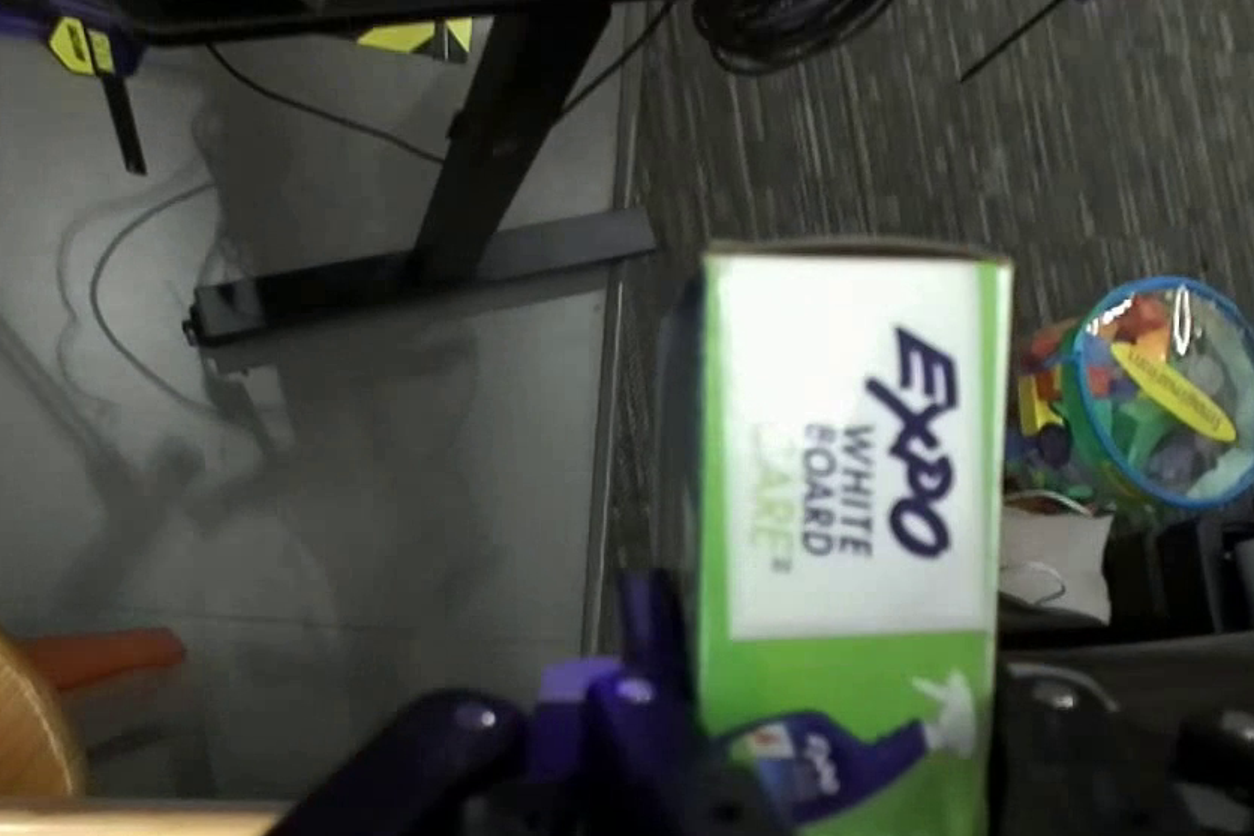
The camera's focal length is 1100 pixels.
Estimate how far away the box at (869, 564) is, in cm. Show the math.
True size ≈ 3.7 cm
Edge pixels: (685, 556), (995, 571)
Size in pixels = √((995 − 685)² + (571 − 556)²) = 310 px
Depth = focal length × true size ÷ size in pixels = 1100 × 3.7 ÷ 310 = 13.1 cm
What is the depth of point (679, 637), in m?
0.143
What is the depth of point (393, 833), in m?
0.099
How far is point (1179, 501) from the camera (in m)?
1.345
